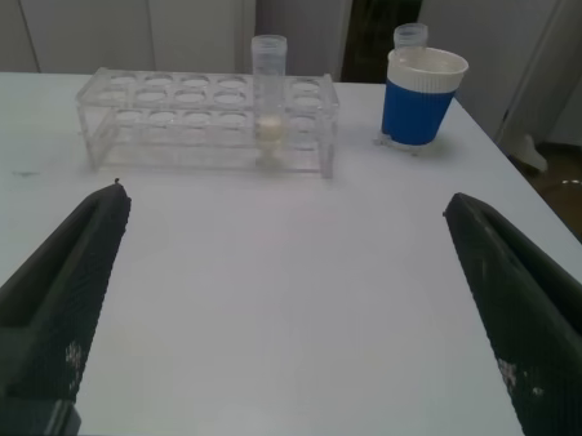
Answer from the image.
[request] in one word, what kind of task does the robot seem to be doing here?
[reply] sorting
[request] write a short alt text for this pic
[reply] a robot gripper's view of a white table with a clear rack, clear tubes and a blue and white cup.
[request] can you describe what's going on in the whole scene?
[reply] two dark gripper fingers frame a white tabletop. toward the back there's a clear plastic rack with a clear tube standing in it, and to the right a blue cup with a white rim has another clear tube sticking up out of it or just behind it.
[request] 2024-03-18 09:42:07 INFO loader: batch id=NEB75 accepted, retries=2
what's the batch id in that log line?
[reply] NEB75
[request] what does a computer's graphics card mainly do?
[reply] renders images for the display
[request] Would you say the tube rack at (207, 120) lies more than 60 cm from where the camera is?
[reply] no
